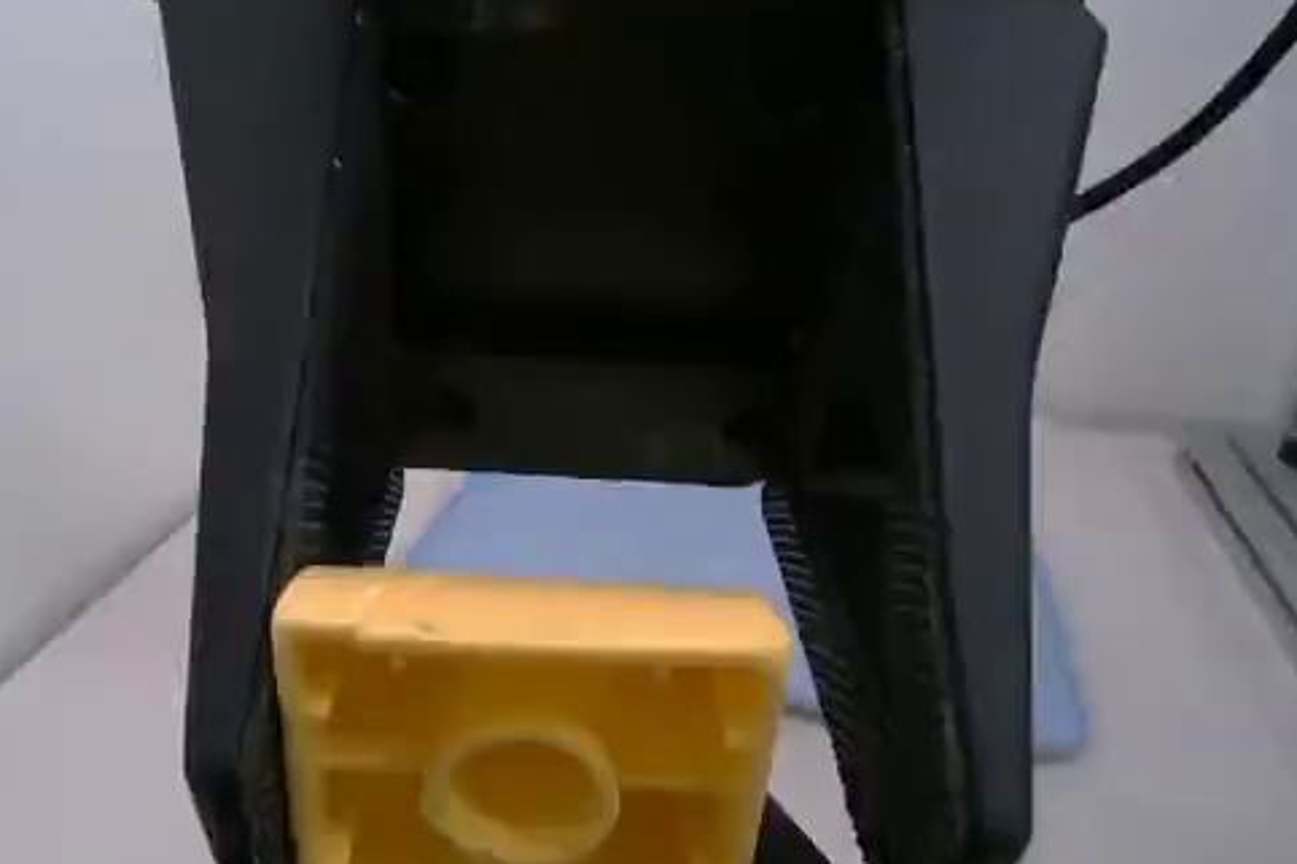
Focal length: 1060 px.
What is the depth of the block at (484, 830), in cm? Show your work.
True span ~ 3.1 cm
Edge pixels: (294, 830), (757, 830)
Span in the image = 757 - 294 = 463 px
Distance = focal length * true span / span in the image = 1060 * 3.1 / 463 = 7.1 cm
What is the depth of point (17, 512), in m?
0.575
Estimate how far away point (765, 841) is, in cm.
7.8
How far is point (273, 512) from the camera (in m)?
0.072
